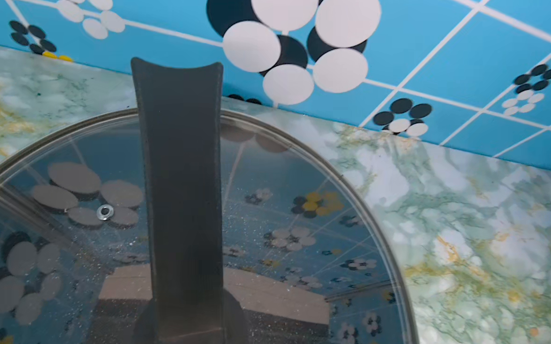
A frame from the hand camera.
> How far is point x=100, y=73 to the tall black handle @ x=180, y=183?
My estimate is 25.7 centimeters.
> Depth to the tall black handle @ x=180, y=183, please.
14.4 centimeters or so.
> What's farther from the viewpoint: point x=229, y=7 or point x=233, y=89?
The more distant is point x=233, y=89.
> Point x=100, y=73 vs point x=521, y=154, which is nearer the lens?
Point x=100, y=73.
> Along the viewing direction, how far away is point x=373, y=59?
I'd estimate 32.3 centimeters.
